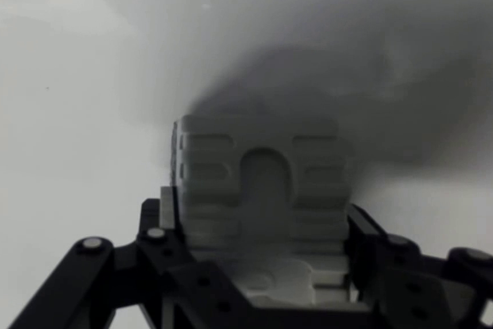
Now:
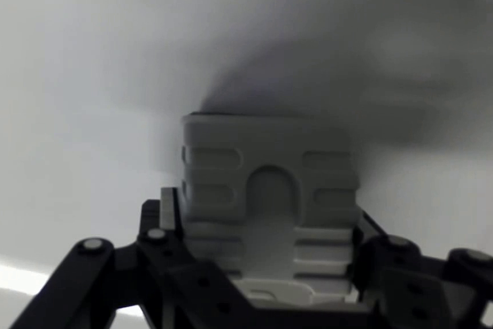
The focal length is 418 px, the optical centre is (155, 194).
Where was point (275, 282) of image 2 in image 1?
out of view
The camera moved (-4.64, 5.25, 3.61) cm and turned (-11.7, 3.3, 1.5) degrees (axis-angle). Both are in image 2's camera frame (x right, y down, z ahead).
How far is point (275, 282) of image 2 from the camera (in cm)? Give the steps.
Same point in image 1: out of view, so can't triangulate
Depth ≈ 14.6 cm
